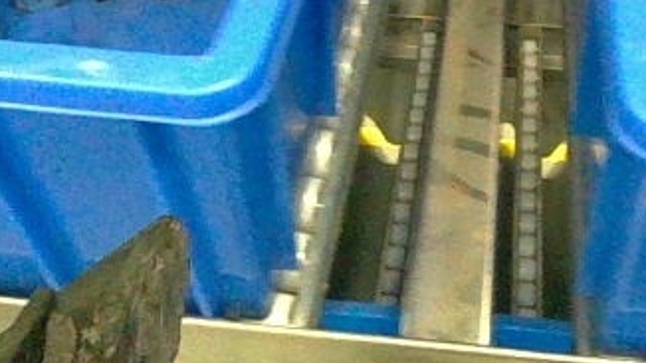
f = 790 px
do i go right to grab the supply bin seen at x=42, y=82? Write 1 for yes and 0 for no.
0
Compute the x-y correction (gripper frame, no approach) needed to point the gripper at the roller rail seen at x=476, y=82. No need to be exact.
It's 2 centimetres to the right and 17 centimetres down in the gripper's frame.
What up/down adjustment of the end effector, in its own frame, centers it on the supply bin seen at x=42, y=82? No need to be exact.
For the arm to point straight at the supply bin seen at x=42, y=82, its up/down shift in the tool frame is 6 centimetres down.
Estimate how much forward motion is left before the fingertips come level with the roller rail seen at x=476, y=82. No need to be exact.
33 centimetres more.
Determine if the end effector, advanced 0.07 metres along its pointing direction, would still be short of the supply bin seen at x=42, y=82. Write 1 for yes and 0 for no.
1
